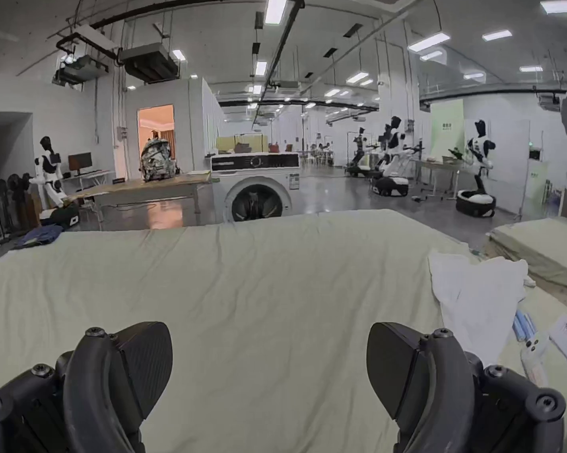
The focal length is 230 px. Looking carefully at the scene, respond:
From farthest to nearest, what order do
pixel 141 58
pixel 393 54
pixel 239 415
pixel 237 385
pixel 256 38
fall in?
pixel 256 38, pixel 393 54, pixel 141 58, pixel 237 385, pixel 239 415

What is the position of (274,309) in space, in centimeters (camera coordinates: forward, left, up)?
(43.8, 1.7, -16.8)

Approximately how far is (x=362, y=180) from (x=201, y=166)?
4.54 m

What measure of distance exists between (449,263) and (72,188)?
6281 mm

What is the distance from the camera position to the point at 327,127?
694.8 cm

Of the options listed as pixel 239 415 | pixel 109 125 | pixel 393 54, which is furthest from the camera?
pixel 393 54

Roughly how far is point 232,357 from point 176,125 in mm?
6508

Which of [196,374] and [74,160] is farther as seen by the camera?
[74,160]

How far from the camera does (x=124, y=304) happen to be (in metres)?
0.41

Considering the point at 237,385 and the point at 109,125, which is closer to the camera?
the point at 237,385

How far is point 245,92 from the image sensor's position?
6853 mm

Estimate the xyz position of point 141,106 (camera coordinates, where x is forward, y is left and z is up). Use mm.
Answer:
(4913, 3935, 3389)

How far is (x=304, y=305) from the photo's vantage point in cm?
44.8

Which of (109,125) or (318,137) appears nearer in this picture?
(109,125)

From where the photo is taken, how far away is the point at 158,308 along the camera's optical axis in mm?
418

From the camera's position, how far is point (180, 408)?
22.5 centimetres

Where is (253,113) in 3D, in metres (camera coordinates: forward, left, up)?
(6.950, 0.985, 3.815)

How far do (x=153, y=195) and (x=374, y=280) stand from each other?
4.193 ft

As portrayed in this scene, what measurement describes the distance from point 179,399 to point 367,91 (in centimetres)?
885.8

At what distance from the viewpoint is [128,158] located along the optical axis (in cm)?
521.3

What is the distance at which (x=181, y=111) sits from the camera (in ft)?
17.25

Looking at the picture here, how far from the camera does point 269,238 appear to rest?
77.2cm

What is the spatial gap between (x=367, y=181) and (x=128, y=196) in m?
5.74
